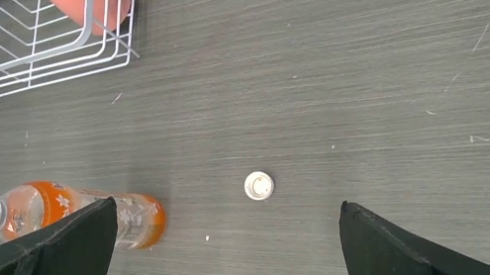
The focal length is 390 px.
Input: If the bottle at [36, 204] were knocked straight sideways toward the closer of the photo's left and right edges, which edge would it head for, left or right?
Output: Left.
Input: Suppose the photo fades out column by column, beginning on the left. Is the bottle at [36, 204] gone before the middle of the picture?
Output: Yes.
